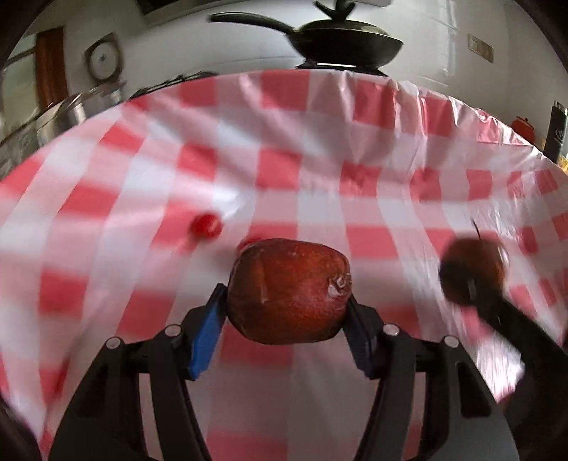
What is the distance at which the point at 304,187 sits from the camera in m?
0.30

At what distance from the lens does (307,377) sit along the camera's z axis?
0.14 meters

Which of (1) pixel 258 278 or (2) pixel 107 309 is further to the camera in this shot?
(2) pixel 107 309

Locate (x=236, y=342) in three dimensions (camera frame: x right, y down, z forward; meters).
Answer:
(-0.037, 0.088, 0.159)

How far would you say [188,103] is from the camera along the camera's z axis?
23.3 cm

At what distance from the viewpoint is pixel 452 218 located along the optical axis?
26.3cm

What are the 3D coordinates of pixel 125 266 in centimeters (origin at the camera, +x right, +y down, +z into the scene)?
(-16.4, 3.5, 18.3)

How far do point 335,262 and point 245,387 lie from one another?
117 mm

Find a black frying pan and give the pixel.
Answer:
(341, 39)

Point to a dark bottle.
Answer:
(557, 131)

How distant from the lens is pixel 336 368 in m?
0.14

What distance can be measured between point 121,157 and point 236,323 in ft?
0.78

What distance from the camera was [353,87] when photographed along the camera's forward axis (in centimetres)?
20.4

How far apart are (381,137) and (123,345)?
305 millimetres

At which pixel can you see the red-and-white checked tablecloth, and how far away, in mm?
[320,184], 297 mm

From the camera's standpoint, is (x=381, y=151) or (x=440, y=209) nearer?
(x=381, y=151)

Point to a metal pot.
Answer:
[75,114]

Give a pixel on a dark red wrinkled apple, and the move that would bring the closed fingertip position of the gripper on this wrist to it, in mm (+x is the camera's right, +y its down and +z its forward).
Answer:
(289, 291), offset (3, -11, -44)

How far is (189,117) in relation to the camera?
0.24 m

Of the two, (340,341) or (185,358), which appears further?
(340,341)

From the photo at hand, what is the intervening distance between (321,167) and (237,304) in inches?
9.44

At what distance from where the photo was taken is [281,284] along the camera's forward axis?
8.8 cm
